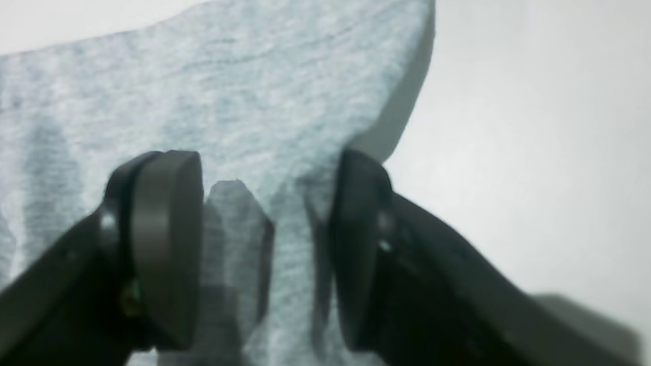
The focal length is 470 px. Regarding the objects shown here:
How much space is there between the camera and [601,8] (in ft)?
0.354

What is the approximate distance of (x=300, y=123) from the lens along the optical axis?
0.369 ft

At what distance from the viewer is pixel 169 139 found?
0.123 meters

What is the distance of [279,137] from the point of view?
4.48 inches

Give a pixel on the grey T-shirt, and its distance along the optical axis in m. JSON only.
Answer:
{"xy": [221, 91], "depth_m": 0.121}

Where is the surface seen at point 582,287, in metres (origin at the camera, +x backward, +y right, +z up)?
(-0.103, 0.055, -0.023)

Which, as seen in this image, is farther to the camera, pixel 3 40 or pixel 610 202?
pixel 3 40

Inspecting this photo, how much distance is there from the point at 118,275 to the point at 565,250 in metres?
0.092

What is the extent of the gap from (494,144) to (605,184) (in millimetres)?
23

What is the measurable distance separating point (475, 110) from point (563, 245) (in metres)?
0.035

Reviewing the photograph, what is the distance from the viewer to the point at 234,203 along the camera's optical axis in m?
0.113

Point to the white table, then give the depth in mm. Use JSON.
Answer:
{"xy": [597, 73], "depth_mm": 106}

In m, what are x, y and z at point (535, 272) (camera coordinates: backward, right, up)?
(-0.106, 0.046, -0.020)

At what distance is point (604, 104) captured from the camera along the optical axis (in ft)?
0.346

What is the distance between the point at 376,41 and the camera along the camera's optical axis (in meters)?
0.111

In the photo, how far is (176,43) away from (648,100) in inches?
4.36

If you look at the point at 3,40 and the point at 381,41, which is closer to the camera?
the point at 381,41

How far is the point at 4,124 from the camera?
133 millimetres
